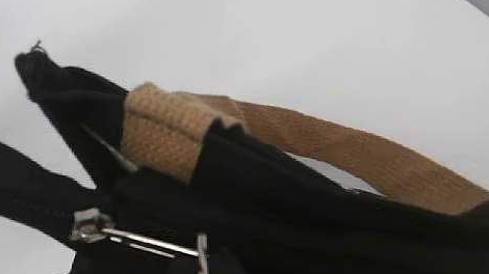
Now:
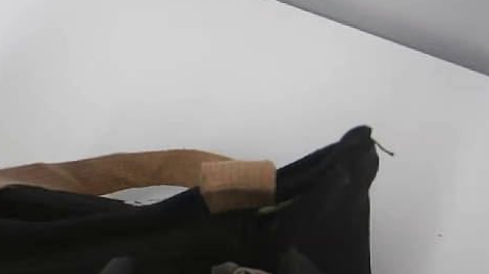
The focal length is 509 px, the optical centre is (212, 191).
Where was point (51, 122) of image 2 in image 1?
[214, 59]
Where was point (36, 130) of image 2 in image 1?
[198, 62]
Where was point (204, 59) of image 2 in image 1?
[393, 40]
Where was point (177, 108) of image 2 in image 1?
[350, 83]
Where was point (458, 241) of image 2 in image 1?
out of view
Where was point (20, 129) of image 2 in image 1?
[181, 56]
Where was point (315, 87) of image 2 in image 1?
out of view
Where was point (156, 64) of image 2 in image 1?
[339, 30]
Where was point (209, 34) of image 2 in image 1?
[405, 15]
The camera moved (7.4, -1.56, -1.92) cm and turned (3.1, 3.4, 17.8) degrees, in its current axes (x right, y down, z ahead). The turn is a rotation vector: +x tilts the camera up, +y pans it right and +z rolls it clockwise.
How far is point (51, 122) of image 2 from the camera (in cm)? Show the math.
Same point in image 1: (214, 59)
Lens distortion: small
With the camera's turn undone = (214, 59) rotated by (-3.1, -3.4, -17.8) degrees = (148, 97)
Shift in x = 148 - 51 = 97 px
Pixels from centre = 148 - 212 = -64 px
Depth = (focal length × move right - pixels from centre × move ahead) / shift = (509 × 7.4 - (-64) × (-1.92)) / 97 = (3766.6 - 122.88) / 97 = 3643.72 / 97 = 37.6 cm
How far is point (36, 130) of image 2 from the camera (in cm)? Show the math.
Same point in image 1: (198, 62)
Lens distortion: small
With the camera's turn undone = (198, 62) rotated by (-3.1, -3.4, -17.8) degrees = (134, 105)
Shift in x = 134 - 36 = 98 px
Pixels from centre = 134 - 212 = -78 px
Depth = (focal length × move right - pixels from centre × move ahead) / shift = (509 × 7.4 - (-78) × (-1.92)) / 98 = (3766.6 - 149.76) / 98 = 3616.84 / 98 = 36.9 cm
